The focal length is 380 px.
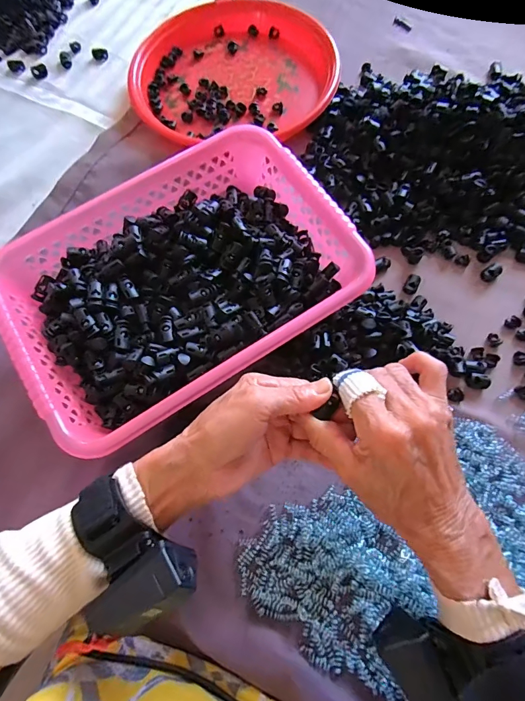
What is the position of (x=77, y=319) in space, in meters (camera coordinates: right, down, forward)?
(-0.163, -0.028, 0.332)

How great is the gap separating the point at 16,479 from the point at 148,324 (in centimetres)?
19.7

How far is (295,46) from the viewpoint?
0.507 meters

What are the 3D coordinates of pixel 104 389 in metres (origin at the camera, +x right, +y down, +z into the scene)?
(-0.136, 0.033, 0.325)

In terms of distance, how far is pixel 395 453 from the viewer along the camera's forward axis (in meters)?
0.220

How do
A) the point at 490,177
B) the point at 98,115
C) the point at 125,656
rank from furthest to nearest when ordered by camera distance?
the point at 98,115, the point at 490,177, the point at 125,656

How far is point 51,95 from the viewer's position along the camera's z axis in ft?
1.659

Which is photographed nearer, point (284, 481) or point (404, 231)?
point (284, 481)

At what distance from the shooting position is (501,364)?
387 mm

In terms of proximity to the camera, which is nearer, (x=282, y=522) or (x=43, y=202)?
(x=282, y=522)

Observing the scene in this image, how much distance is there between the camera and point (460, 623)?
0.224 metres

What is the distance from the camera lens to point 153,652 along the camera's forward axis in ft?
1.005

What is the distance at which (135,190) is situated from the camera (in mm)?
372

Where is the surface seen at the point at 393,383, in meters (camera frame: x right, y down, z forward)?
(0.087, 0.022, 0.254)

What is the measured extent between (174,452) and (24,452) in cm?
20.3

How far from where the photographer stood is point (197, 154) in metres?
0.379

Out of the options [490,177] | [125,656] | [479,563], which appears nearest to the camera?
[479,563]

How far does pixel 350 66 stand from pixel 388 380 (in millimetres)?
477

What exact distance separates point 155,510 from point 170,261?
0.226 meters

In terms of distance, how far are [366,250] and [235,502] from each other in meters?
0.256

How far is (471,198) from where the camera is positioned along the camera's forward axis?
413 millimetres

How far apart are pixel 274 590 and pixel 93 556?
0.520ft

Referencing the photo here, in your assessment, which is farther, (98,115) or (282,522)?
(98,115)
